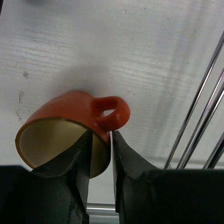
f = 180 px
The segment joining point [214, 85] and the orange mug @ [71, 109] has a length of 0.134 metres.
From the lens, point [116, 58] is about 0.151 metres away.
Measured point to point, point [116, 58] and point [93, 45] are 0.022 metres apart.
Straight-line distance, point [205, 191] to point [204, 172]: 0.004 metres.
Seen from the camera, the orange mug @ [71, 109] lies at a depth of 0.117 metres.
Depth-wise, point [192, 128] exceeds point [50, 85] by 0.035 metres.
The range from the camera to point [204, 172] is 0.035 metres.
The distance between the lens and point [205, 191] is 0.033 metres.
